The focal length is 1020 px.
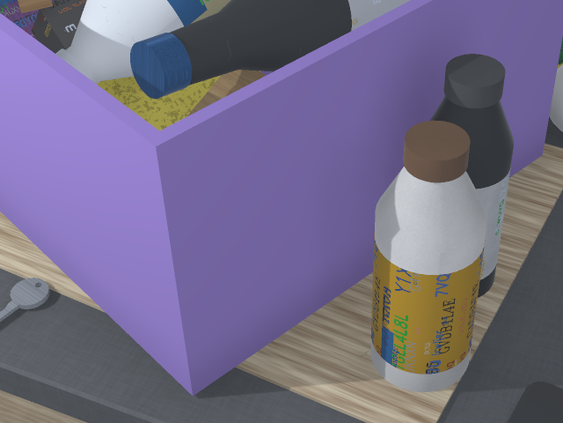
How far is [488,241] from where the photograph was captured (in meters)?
0.570

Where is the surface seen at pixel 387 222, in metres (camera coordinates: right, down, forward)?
(0.051, 0.005, 0.489)

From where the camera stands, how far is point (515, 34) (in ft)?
1.948

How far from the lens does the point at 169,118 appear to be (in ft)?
2.044

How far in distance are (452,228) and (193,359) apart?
0.508 ft

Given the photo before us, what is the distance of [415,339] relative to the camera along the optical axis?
52.2 cm

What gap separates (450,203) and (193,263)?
0.126 metres

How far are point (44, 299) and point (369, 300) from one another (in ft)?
0.630

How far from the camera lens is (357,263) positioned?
23.63 inches

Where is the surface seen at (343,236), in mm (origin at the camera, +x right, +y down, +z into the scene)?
(35, 14, 576)

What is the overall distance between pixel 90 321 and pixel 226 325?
10.1cm

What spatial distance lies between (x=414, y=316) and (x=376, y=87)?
11.9cm

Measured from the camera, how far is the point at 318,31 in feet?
1.803

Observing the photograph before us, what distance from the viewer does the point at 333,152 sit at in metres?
0.530

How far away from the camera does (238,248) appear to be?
1.691 ft

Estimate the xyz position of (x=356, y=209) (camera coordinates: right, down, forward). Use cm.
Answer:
(4.2, -0.1, 57.1)

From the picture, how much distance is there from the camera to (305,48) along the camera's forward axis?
21.76 inches

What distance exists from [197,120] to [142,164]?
1.26 inches
